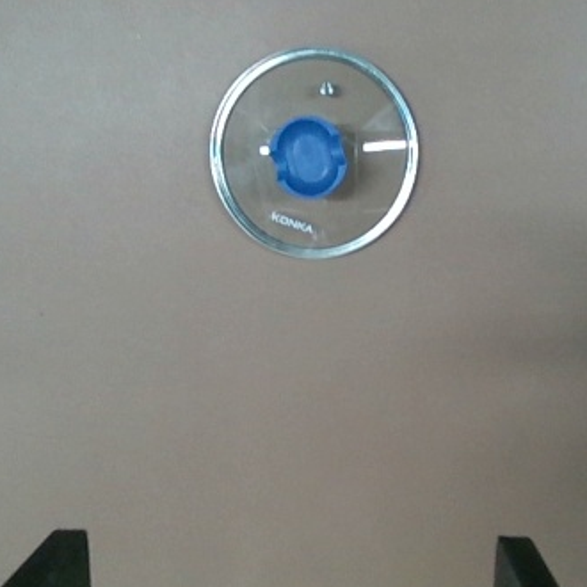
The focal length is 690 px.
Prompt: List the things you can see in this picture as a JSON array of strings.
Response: ["glass lid with a blue knob", "plain brownish-grey surface", "two dark gripper fingers"]

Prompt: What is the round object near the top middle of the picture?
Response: It is a clear glass pot lid.

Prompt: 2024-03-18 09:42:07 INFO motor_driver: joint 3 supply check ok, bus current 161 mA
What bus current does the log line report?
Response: 161 mA

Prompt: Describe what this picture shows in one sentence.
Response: A round glass lid with a metal rim and a blue knob lies on a plain brownish-grey surface, with two dark gripper tips showing at the bottom corners.

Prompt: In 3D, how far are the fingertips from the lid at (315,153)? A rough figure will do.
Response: 16 in in a straight line.

